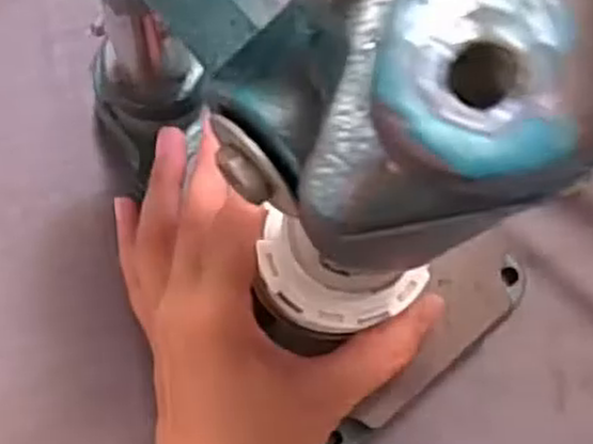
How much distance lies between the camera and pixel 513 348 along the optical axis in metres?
0.372

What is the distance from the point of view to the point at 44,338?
35.9 cm

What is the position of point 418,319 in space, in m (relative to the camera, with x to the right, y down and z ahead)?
(0.041, 0.036, 0.307)

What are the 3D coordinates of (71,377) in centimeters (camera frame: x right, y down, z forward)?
(-10.3, 7.1, 36.0)

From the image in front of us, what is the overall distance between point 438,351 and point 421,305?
0.039 m

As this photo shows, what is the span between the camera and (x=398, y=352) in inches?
12.04

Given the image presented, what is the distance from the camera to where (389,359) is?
1.003 feet

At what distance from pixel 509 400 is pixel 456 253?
74 mm

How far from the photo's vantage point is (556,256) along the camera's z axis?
14.72 inches

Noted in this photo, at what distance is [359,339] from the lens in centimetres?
30.5

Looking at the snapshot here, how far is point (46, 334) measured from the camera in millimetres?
360

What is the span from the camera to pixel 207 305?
0.294 meters

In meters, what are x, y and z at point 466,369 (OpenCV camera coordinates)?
(0.069, 0.064, 0.367)

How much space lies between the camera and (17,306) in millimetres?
359
